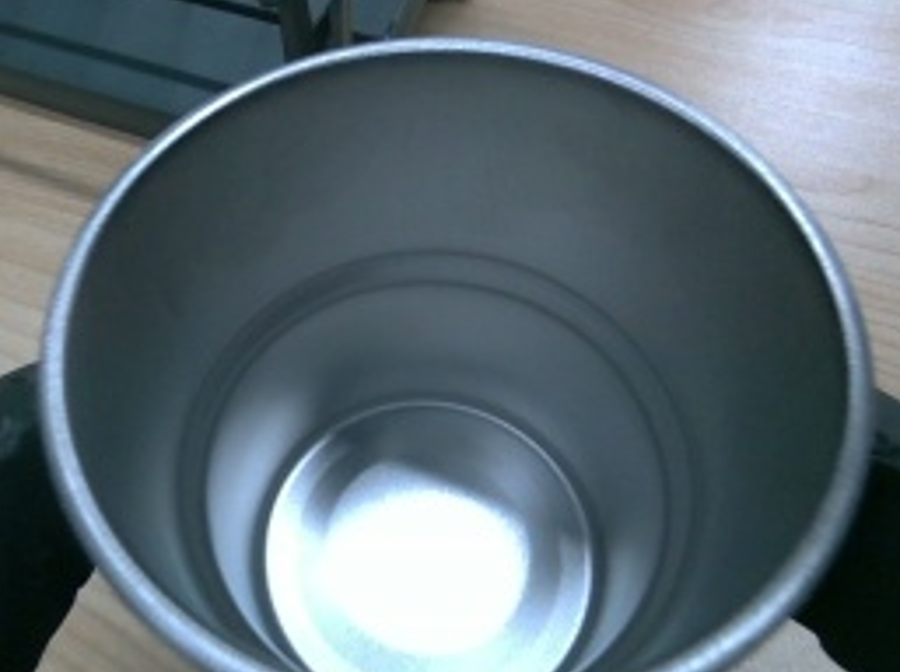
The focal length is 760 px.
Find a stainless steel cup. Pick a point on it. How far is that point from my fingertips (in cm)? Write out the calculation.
Where the fingertips would meet: pixel (409, 386), depth ~ 11.2 cm
Stainless steel cup: pixel (327, 432), depth ~ 12.1 cm
Ahead = object depth - fingertip depth = 12.1 - 11.2 = 0.9 cm
Right of the fingertips ~ -1.2 cm
Down from the fingertips ~ 0.8 cm
Straight-line distance = sqrt(ahead**2 + right**2 + down**2) = sqrt(0.9**2 + (-1.2)**2 + 0.8**2) = 1.7 cm
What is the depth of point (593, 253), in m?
0.09
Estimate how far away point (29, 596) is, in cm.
7.5
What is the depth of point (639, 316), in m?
0.09
